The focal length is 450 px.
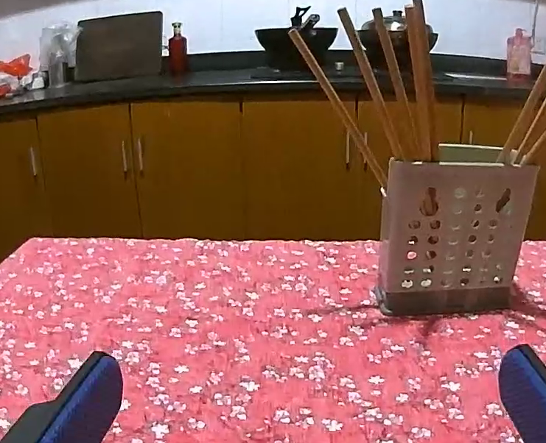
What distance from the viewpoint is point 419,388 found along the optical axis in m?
0.300

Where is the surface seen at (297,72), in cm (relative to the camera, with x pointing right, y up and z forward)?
(8.3, 54.4, 160.0)

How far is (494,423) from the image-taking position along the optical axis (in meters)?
0.257

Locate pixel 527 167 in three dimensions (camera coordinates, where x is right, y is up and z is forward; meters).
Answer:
(0.211, 0.046, 0.336)

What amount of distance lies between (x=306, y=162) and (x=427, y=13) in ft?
3.305

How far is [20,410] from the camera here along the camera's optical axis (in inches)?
10.81

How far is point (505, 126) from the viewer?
1457 millimetres

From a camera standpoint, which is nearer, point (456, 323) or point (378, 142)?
point (456, 323)

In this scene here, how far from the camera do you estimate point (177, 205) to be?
5.165 ft

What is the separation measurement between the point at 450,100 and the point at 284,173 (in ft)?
2.050

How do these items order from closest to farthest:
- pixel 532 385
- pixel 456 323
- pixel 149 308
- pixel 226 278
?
1. pixel 532 385
2. pixel 456 323
3. pixel 149 308
4. pixel 226 278

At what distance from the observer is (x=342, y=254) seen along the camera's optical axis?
1.694 ft

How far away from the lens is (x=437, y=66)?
6.324ft

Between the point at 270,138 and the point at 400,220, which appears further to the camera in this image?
the point at 270,138

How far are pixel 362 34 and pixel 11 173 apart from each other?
1448mm

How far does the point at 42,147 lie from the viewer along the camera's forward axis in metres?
1.497

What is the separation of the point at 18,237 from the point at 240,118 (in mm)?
1009

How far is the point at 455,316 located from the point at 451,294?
21 millimetres

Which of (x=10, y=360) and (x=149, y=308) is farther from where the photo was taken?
(x=149, y=308)

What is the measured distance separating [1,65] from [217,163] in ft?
4.276

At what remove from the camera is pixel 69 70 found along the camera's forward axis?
189.7 cm

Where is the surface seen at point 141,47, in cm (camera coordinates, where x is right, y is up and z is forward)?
(-59.9, 77.2, 187.2)

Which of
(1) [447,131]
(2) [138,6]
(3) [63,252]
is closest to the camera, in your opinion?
(3) [63,252]
